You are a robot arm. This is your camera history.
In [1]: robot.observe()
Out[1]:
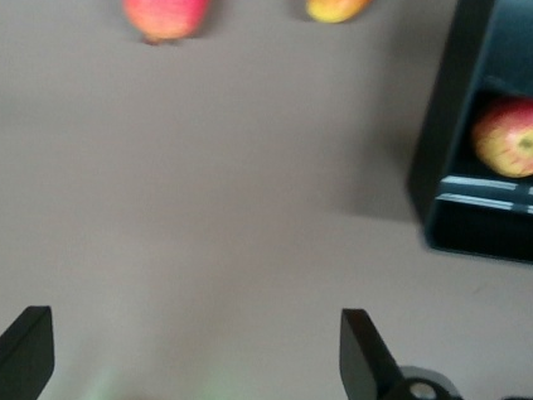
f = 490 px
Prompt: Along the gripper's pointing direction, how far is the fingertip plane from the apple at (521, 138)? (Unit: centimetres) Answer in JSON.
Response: {"answer_cm": 27.0}

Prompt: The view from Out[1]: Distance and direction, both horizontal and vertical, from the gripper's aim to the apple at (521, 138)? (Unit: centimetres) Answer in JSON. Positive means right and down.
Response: {"right_cm": 27.1, "down_cm": -4.9}

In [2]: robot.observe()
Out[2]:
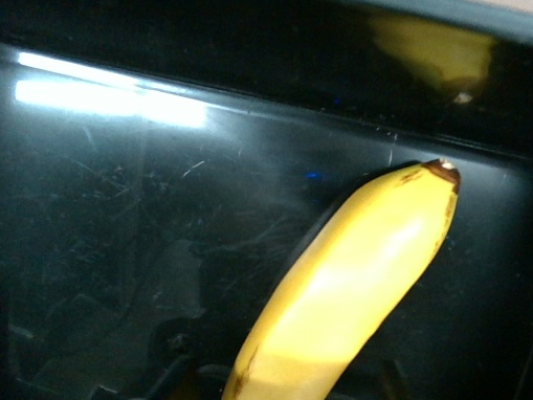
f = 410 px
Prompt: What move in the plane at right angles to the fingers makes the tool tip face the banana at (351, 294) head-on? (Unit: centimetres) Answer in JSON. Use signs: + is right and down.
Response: {"right_cm": 2.3, "down_cm": -4.6}

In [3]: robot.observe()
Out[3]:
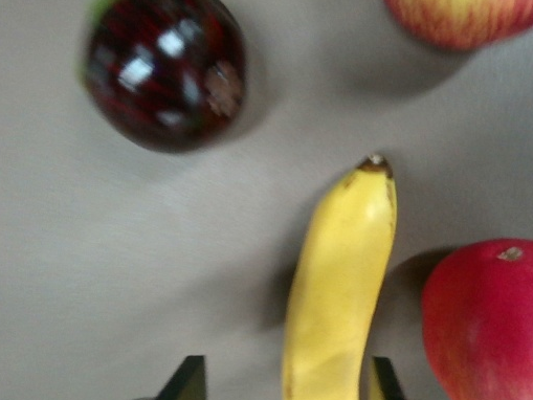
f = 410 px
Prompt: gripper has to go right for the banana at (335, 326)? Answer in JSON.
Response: {"answer": true}

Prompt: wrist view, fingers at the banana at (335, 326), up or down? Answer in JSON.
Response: {"answer": "up"}

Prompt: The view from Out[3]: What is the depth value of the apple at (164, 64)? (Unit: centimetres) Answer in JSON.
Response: {"answer_cm": 13.3}

